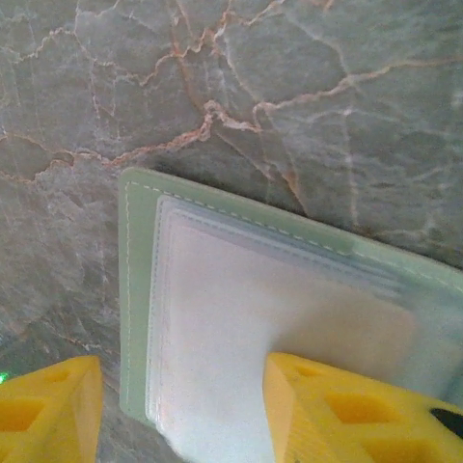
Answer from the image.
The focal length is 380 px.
tool tip to the card holder seen at column 137, row 289: 1.4 inches
